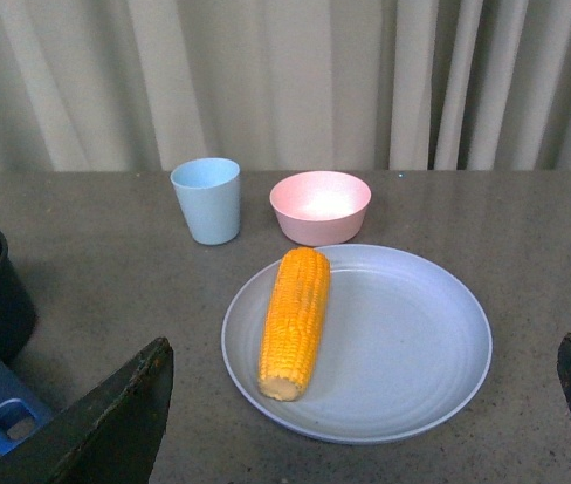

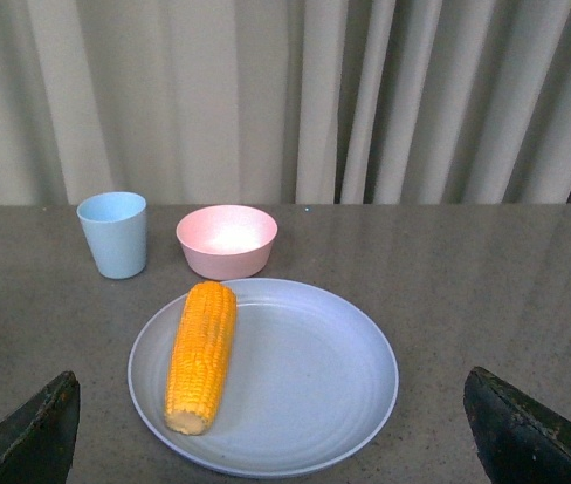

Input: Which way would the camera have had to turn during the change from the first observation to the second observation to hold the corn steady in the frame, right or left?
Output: left
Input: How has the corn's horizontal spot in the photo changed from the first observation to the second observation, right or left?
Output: left
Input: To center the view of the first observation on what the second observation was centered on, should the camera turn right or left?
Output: right
